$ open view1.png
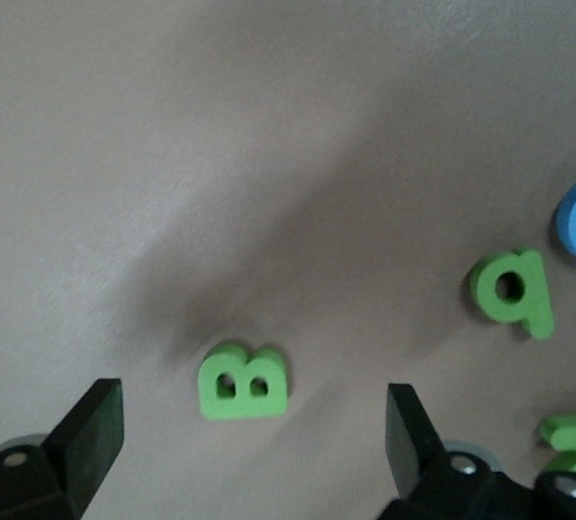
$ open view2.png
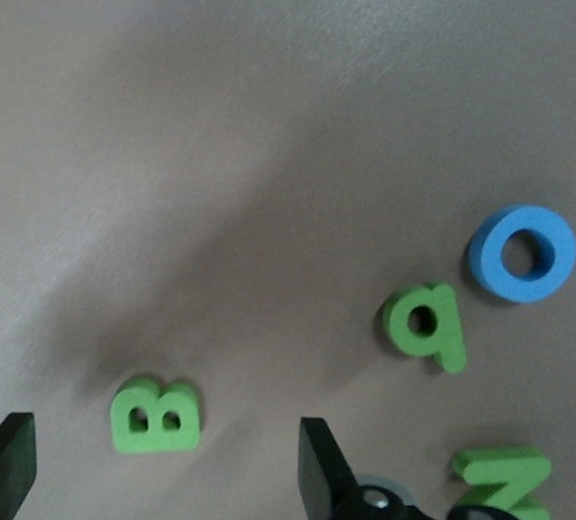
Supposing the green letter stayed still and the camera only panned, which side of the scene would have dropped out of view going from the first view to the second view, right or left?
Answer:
left
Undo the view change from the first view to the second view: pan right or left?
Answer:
left
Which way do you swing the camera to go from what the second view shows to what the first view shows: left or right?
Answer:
left
